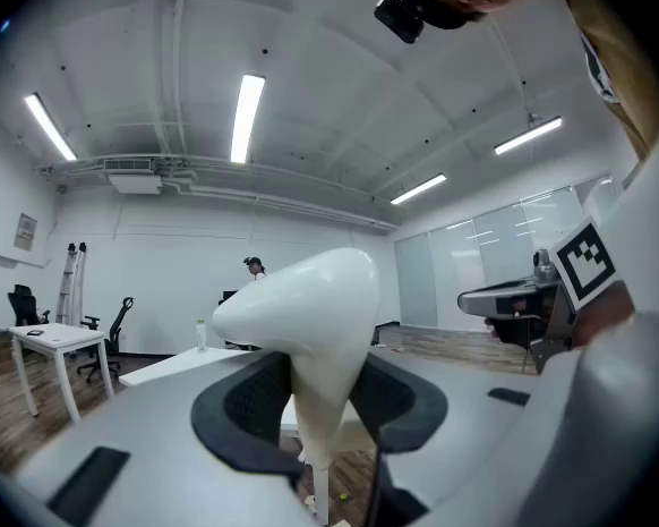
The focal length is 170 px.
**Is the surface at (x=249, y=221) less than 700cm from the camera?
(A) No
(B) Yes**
(B)

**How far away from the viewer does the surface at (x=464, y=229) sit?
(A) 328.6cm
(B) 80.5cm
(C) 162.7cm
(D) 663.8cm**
(A)

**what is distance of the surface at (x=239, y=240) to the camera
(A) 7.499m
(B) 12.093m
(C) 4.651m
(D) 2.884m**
(D)

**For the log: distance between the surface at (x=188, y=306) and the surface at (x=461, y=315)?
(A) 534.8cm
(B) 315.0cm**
(A)

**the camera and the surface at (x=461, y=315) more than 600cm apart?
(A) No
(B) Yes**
(A)

